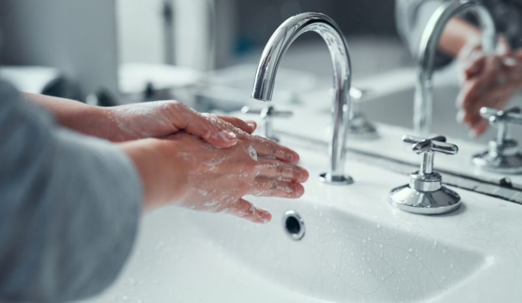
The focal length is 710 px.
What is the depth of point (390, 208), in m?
0.648
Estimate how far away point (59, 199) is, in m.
0.431
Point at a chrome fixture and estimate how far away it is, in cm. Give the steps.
Location: (339, 79)
Edge pixels: (291, 17), (350, 183)
Size in pixels = √((350 - 291)² + (183 - 17)²) = 176 px
Real size ≈ 15.9 cm
Depth = focal length × real size / size in pixels = 710 × 15.9 / 176 = 64.1 cm
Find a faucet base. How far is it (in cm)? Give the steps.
Location: (424, 200)
Edge pixels: (388, 198), (460, 202)
Size in pixels = √((460 - 388)² + (202 - 198)²) = 72 px
Real size ≈ 6.4 cm
Depth = focal length × real size / size in pixels = 710 × 6.4 / 72 = 63.1 cm
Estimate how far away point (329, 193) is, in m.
0.687
